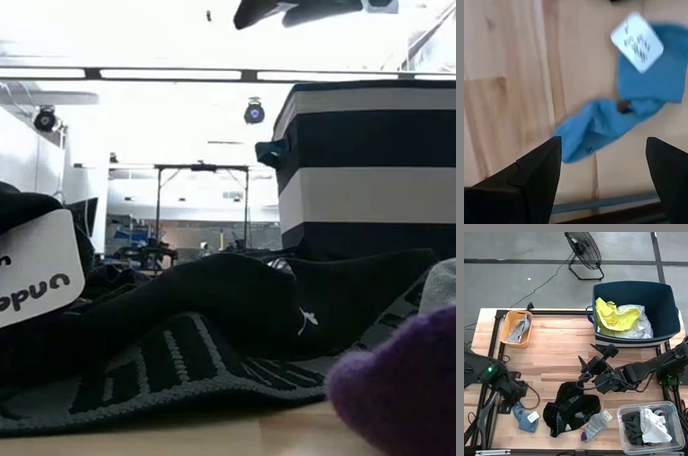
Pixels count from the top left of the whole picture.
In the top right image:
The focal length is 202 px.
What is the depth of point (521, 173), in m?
0.065
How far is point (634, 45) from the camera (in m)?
0.210
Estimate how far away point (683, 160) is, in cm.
7.6
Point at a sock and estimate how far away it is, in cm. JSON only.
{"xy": [630, 106], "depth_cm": 23.1}
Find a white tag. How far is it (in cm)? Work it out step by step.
Position in the image: (637, 42)
Edge pixels: (620, 22), (655, 60)
Apparent size = √((655 − 620)² + (60 − 22)²) = 52 px
True size ≈ 5.5 cm
Depth = focal length × true size / apparent size = 202 × 5.5 / 52 = 21.4 cm
